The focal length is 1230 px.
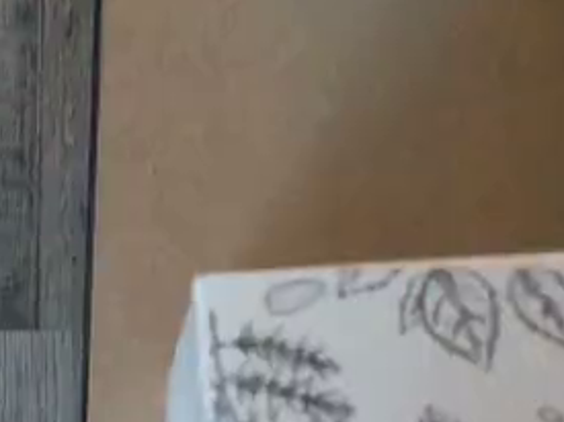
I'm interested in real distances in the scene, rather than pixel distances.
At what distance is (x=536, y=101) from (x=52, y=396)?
15.9 cm

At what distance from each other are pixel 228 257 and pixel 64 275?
0.085m

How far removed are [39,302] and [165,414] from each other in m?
0.089

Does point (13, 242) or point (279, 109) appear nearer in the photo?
point (279, 109)

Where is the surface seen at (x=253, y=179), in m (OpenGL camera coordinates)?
(-0.007, 0.008, -0.299)

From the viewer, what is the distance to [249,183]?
0.298 metres

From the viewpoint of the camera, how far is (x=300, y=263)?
29.7cm

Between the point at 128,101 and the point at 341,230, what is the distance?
6.0cm

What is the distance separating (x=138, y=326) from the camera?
0.289 metres

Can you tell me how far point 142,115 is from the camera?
298 millimetres

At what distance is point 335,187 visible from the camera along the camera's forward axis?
0.301m

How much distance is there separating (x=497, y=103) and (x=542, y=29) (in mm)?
22

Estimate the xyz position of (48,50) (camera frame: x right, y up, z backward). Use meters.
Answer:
(-0.071, 0.049, -0.373)

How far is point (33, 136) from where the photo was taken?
36.8cm

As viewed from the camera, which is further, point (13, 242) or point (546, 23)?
point (13, 242)

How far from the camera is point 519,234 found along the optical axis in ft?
0.998

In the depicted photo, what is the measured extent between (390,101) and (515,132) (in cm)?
3.1

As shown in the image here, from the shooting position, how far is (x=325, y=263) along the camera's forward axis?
29.7 centimetres

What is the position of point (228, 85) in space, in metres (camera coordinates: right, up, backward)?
(-0.013, 0.031, -0.302)

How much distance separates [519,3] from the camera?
0.314 m
